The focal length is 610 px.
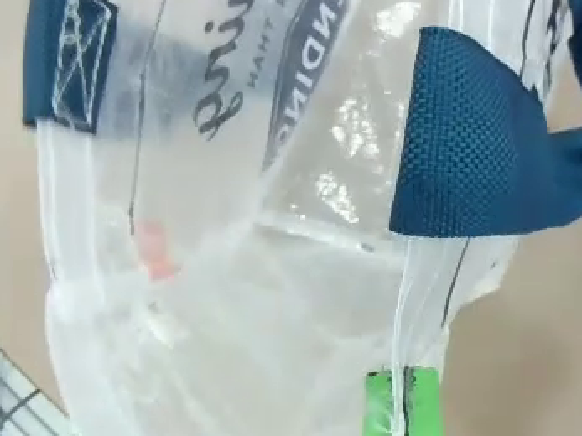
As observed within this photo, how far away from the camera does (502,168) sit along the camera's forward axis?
0.11 metres

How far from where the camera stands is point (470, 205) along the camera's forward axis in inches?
4.38

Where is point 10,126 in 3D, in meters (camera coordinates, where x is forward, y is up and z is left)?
(0.503, 0.084, 0.253)

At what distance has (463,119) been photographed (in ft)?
0.35

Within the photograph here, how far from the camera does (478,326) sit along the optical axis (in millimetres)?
376

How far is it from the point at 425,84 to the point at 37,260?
1.451ft

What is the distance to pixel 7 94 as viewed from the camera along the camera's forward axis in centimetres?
51.1

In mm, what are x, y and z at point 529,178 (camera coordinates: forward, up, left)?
(124, 9, -51)

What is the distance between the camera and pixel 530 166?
0.411ft

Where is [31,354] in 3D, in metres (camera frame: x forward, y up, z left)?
(0.470, -0.109, 0.221)

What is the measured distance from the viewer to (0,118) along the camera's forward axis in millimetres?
509

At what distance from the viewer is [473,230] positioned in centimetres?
11.3

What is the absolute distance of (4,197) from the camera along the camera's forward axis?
0.50 metres
